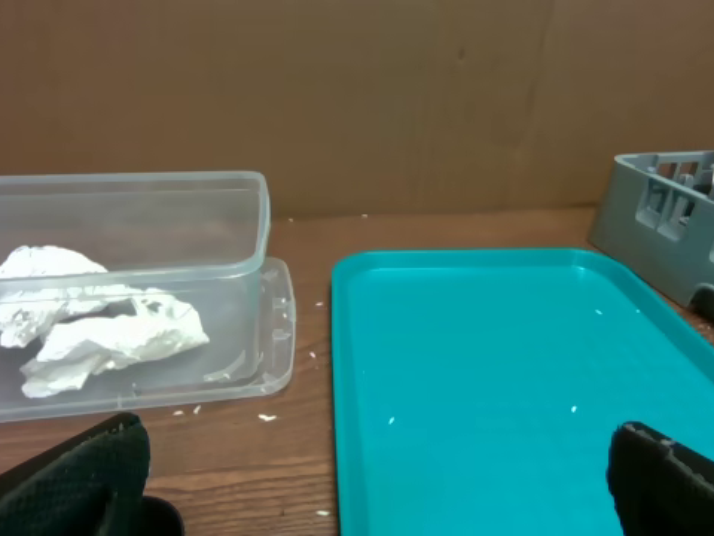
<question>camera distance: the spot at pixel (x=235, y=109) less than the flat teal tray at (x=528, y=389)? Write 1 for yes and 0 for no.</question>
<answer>0</answer>
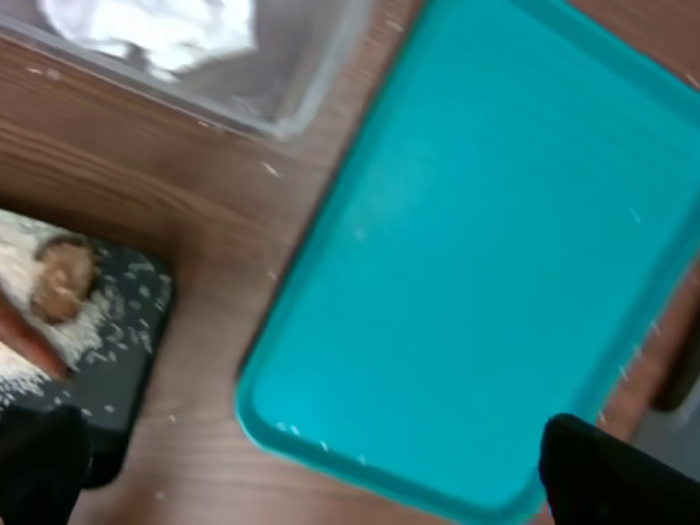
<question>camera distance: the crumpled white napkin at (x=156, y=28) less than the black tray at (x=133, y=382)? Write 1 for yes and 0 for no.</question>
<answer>1</answer>
